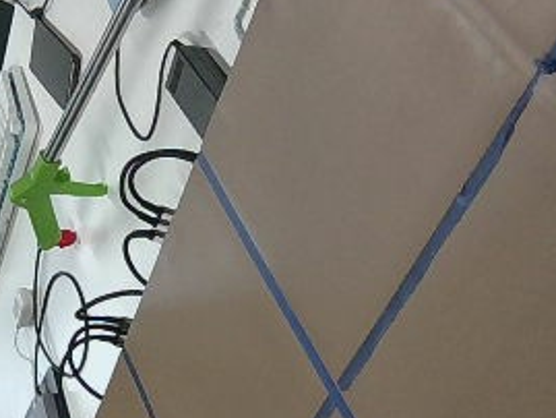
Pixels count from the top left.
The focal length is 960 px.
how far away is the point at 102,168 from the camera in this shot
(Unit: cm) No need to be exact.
Around 110 cm.
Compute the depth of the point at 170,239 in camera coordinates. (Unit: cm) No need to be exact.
I'd estimate 82 cm.
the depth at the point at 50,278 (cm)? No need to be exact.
I'd estimate 128 cm.
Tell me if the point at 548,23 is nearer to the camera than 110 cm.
yes
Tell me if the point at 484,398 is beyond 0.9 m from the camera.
no
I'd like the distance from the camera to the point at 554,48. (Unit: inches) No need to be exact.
The camera is 19 in from the point at 554,48.
